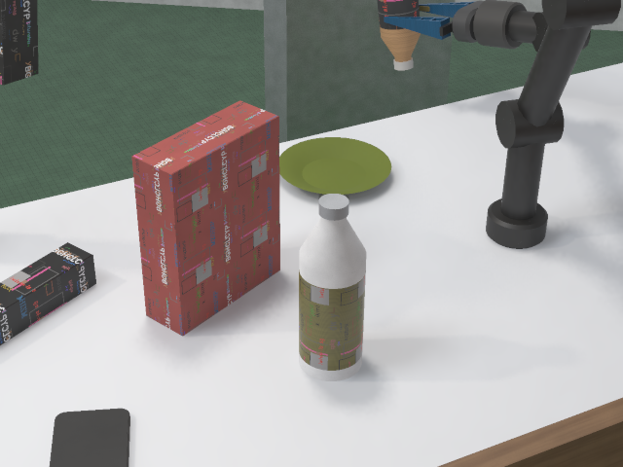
the box seen at <208, 214>–the bottle seen at <331, 295> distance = 0.17 m
dist the plate seen at <334, 165> to the point at <179, 234> = 0.43 m
measured distance the point at <238, 285> to the point at <339, 270> = 0.22 m
line length the point at <74, 466> to the point at <155, 323> = 0.24 m
camera depth of the plate seen at <334, 165> = 1.59 m
deeper object, the point at <74, 466> vs the point at <238, 285> = the point at <238, 285>
